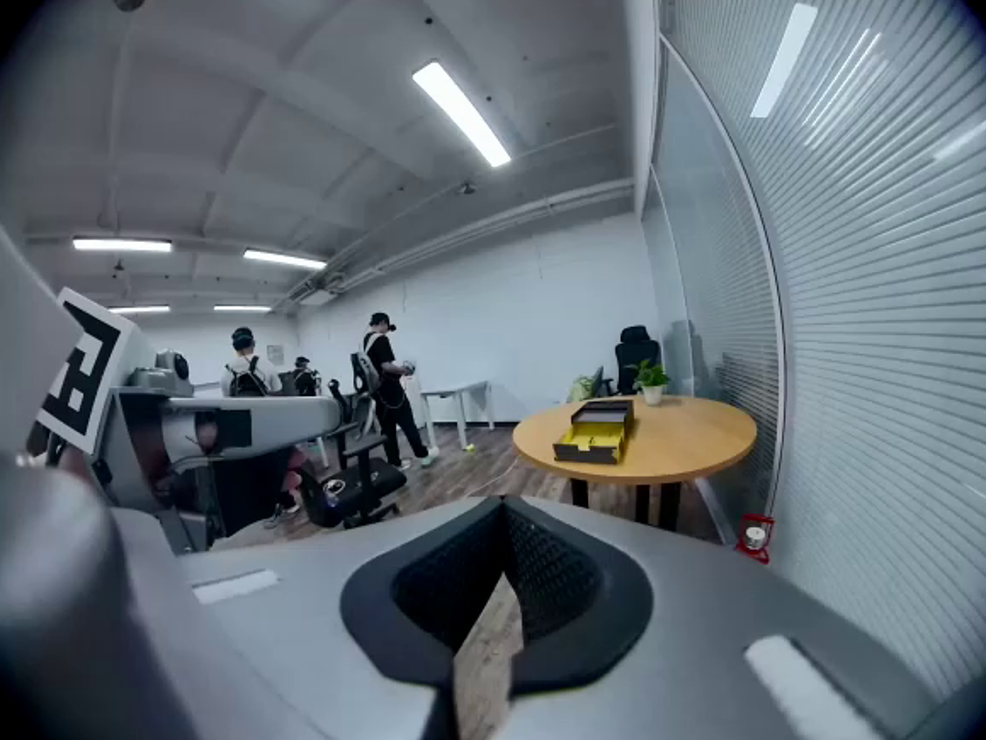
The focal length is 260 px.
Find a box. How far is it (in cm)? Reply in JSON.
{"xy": [600, 429], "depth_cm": 90.7}
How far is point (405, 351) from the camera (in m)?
4.39
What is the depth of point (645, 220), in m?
2.39
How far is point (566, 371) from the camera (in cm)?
336.1
